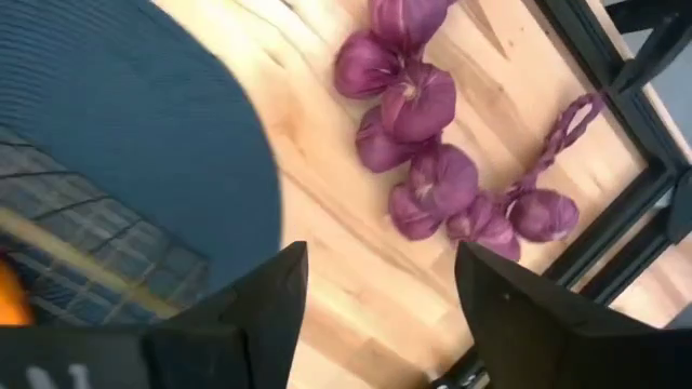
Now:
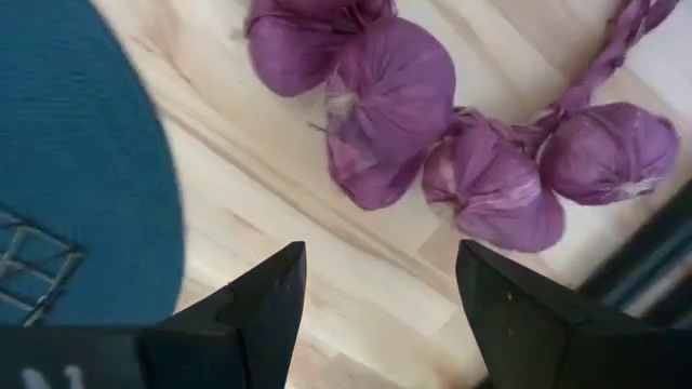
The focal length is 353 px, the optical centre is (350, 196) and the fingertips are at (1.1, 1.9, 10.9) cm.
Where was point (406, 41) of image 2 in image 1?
[457, 158]
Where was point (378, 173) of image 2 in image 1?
[428, 221]
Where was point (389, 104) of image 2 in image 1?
[449, 190]
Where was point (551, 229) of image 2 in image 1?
[515, 256]
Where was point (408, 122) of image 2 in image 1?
[456, 200]
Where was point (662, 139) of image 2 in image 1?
[571, 211]
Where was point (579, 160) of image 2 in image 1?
[532, 219]
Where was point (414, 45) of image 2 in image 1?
[462, 162]
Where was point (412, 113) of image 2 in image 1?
[460, 196]
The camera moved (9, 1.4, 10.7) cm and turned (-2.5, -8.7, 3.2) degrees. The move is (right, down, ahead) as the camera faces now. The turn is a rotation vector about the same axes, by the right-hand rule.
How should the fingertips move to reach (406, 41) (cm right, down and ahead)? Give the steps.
Same point in image 1: (457, 158)
Lens distortion: small
Without the rotation = (457, 158) rotated by (2.5, 8.7, -3.2) degrees = (517, 132)
Shift in x = 517 - 406 = 111 px
Pixels from centre = 517 - 350 = 167 px
Depth = (focal length * move right - pixels from centre * move ahead) / shift = (353 * 9 - 167 * 10.7) / 111 = (3177 - 1786.9) / 111 = 1390.1 / 111 = 12.5 cm
Right of the camera = (x - centre x) * depth / focal length = (406 - 350) * 12.5 / 353 = 2.0 cm
Down from the camera = (y - centre y) * depth / focal length = (41 - 196) * 12.5 / 353 = -5.5 cm
From the fingertips = (right, down, depth) - fingertips = (2.0, -5.5, 12.5) - (1.1, 1.9, 10.9) = (0.9, -7.4, 1.6) cm
Between the fingers? no
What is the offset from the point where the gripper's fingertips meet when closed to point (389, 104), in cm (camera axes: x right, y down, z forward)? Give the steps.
Same point in image 1: (449, 190)
Lens distortion: small
Without the rotation = (449, 190) rotated by (2.5, 8.7, -3.2) degrees = (509, 166)
Shift in x = 509 - 389 = 120 px
Pixels from centre = 509 - 350 = 159 px
Depth = (focal length * move right - pixels from centre * move ahead) / shift = (353 * 9 - 159 * 10.7) / 120 = (3177 - 1701.3) / 120 = 1475.7 / 120 = 12.3 cm
Right of the camera = (x - centre x) * depth / focal length = (389 - 350) * 12.3 / 353 = 1.4 cm
Down from the camera = (y - centre y) * depth / focal length = (104 - 196) * 12.3 / 353 = -3.2 cm
From the fingertips = (right, down, depth) - fingertips = (1.4, -3.2, 12.3) - (1.1, 1.9, 10.9) = (0.3, -5.1, 1.4) cm
Between the fingers? no
